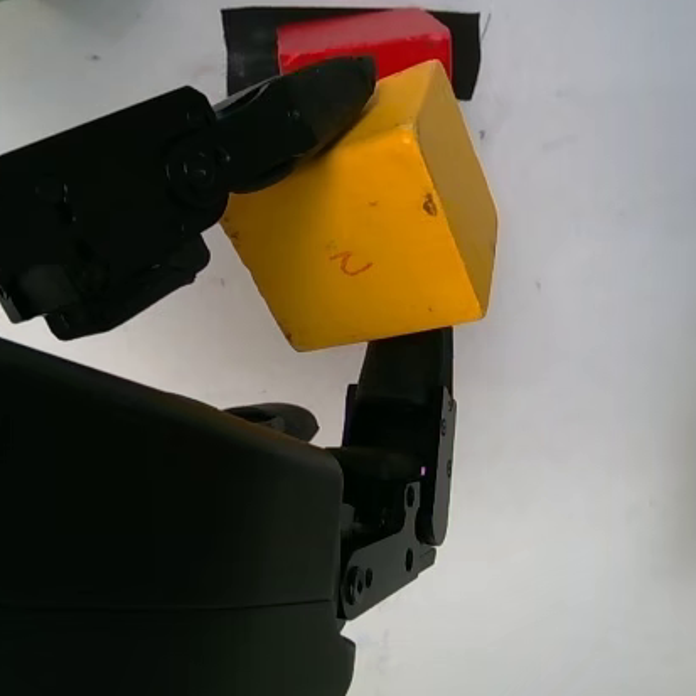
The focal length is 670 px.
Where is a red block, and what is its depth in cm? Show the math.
Position in the image: (403, 37)
Opposite edges: (278, 42), (450, 42)
Span in pixels = 450 − 278 = 172 px
Real span ≈ 5.0 cm
Distance = focal length × real span ÷ span in pixels = 670 × 5.0 ÷ 172 = 19.5 cm
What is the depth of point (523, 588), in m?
0.39
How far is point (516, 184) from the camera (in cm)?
25.3
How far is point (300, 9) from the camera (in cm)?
21.8
